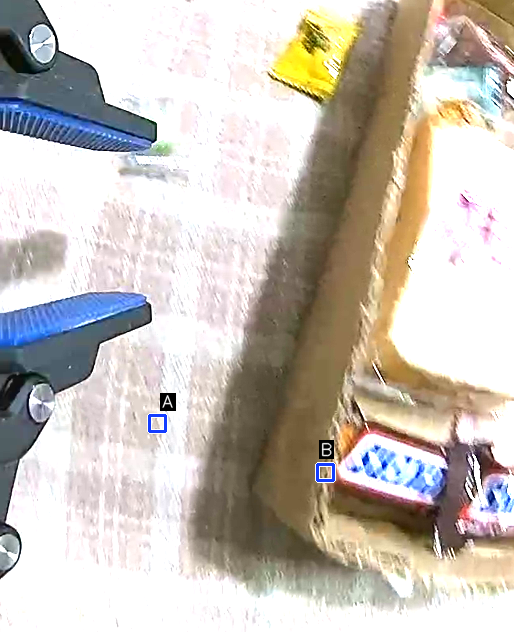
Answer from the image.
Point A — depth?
172 mm.
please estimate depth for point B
120 mm.
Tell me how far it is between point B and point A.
73 mm.
